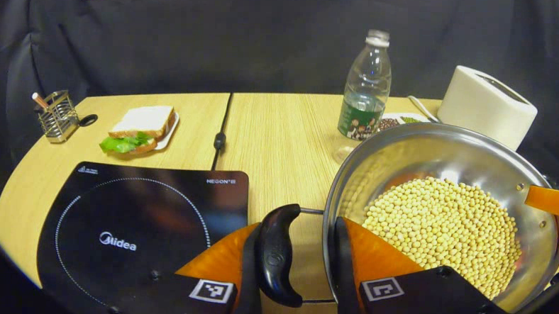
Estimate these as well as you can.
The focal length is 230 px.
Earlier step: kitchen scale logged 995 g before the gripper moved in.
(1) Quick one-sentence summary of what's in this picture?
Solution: An orange-and-black gripper holds the black handle of a metal pan of yellowish beans on a wooden table, with a Midea induction cooktop, a sandwich, a plastic bottle and a white appliance around it.
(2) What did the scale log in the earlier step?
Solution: 995 g
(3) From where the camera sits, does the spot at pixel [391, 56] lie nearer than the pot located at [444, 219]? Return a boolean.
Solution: false
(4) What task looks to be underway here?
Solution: gripping or moving a pan of beans by its handle
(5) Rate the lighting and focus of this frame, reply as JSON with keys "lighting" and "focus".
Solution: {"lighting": "bright enough to see the scene", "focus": "mostly clear, slightly soft"}
